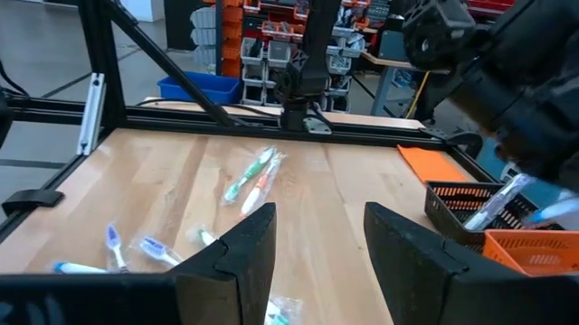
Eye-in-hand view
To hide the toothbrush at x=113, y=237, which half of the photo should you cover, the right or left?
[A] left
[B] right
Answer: [A] left
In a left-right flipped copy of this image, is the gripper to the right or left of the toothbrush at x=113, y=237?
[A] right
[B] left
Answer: [B] left
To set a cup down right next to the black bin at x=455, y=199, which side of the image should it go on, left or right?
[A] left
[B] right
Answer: [B] right
